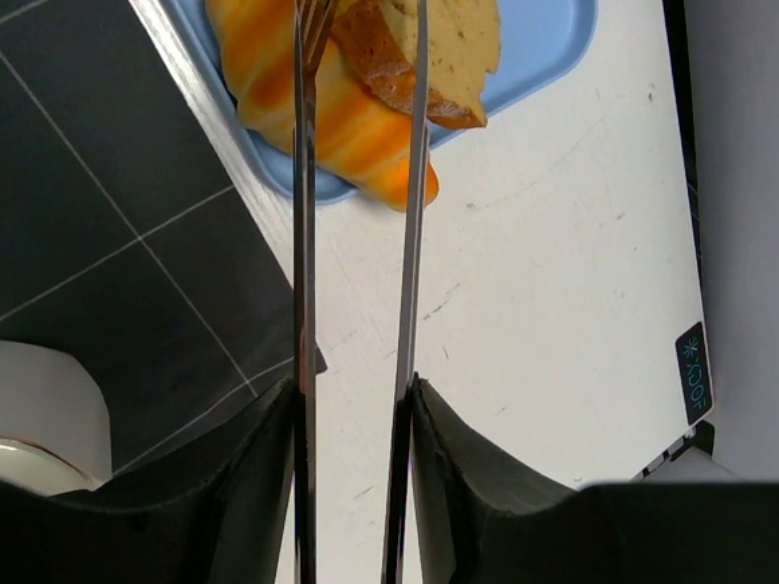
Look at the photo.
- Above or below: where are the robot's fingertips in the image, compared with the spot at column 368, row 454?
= above
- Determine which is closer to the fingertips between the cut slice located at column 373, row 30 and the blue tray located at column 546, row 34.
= cut slice
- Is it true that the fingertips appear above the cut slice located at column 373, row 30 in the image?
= no
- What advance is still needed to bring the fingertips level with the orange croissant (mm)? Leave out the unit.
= 129
